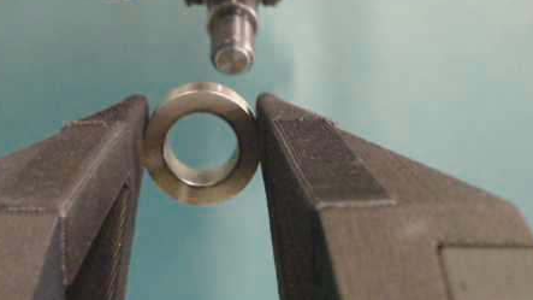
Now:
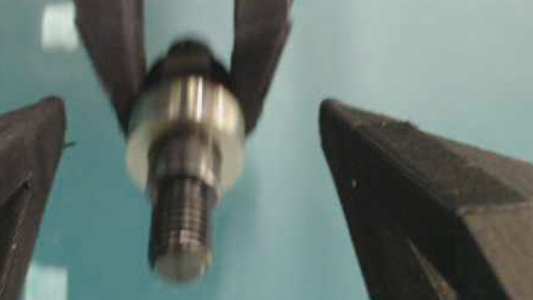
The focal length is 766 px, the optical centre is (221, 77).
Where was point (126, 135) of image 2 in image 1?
[190, 7]
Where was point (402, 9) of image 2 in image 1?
out of view
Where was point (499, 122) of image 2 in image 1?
[483, 53]
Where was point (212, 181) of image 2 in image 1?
[254, 19]
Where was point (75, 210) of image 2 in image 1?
hidden
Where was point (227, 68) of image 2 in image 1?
out of view
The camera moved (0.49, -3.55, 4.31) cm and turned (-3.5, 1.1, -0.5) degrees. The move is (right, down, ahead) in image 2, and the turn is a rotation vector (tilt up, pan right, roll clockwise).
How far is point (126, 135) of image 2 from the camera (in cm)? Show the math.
Same point in image 1: (190, 7)
Lens distortion: small
With the camera's turn undone = (190, 7) rotated by (3.5, -1.1, 0.5) degrees = (176, -41)
Disparity in y = -41 − 135 = -176 px
Pixels from centre = -41 − 77 = -118 px
Depth = (focal length × move down − pixels from centre × move ahead) / disparity = (766 × (-3.55) − (-118) × 4.31) / (-176) = (-2719.3 − (-508.58)) / (-176) = -2210.72 / (-176) = 12.6 cm
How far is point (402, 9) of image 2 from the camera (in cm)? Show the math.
Same point in image 1: out of view, so can't triangulate
Estimated depth ≈ 22.6 cm
